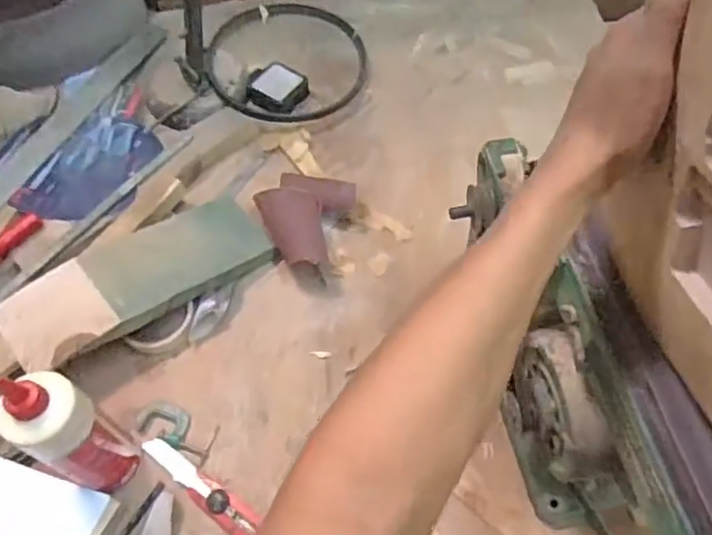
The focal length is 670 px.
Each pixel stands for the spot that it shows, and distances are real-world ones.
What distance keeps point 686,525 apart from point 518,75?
28.38 inches

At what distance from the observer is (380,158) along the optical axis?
3.016 ft

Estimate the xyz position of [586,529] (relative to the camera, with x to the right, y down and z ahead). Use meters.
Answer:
(0.238, 0.269, 0.661)

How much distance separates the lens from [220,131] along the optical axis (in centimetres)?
94.2

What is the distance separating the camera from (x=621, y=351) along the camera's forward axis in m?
0.48

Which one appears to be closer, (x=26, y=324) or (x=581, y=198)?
(x=581, y=198)

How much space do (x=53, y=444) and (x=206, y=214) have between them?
38.1 cm

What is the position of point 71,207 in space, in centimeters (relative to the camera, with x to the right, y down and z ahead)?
(-35.3, -7.3, 86.5)

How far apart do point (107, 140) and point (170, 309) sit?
294mm

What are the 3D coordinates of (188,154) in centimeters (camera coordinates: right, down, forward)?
(-22.1, -15.0, 91.9)

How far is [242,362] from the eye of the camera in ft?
2.58

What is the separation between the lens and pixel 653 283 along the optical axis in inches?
17.13

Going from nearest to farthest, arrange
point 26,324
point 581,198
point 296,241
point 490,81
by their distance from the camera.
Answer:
point 581,198 → point 26,324 → point 296,241 → point 490,81

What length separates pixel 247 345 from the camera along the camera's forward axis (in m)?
0.80

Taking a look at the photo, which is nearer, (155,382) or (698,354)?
(698,354)

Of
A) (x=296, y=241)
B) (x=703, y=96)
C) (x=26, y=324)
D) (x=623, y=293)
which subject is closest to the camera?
(x=703, y=96)

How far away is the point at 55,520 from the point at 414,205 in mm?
581

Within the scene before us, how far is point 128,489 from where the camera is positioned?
0.71m

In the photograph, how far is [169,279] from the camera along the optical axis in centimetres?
79.6

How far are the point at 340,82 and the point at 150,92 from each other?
0.27 metres

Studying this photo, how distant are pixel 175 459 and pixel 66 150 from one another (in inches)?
17.88

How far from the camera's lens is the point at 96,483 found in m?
0.68

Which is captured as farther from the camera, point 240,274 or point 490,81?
point 490,81
